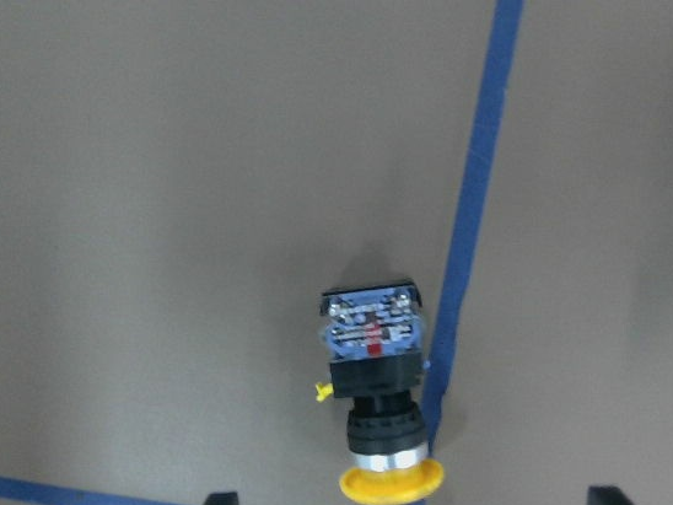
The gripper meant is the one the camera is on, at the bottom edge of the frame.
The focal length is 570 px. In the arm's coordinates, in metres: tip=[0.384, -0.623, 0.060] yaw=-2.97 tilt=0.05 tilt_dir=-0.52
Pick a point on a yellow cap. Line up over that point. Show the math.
Yellow cap: at (398, 485)
Where the gripper would land: (406, 456)
Offset right in the image ≈ -0.003 m
Offset up in the image ≈ -0.011 m
Image right, in the arm's axes = (cos(yaw), sin(yaw)) = (cos(-2.97), sin(-2.97)) = (-0.985, -0.171)
Image up, in the arm's axes = (-sin(yaw), cos(yaw)) = (0.171, -0.985)
Move = offset right · image right + offset up · image up = -0.003 · (-0.985, -0.171) + (-0.011) · (0.171, -0.985) = (0.001, 0.011) m
Goal = tip + move = (0.384, -0.623) + (0.001, 0.011) = (0.385, -0.612) m
Length of the move = √(0.001² + 0.011²) = 0.011 m
Lined up already (within 0.02 m)? 0.011 < 0.02, so yes
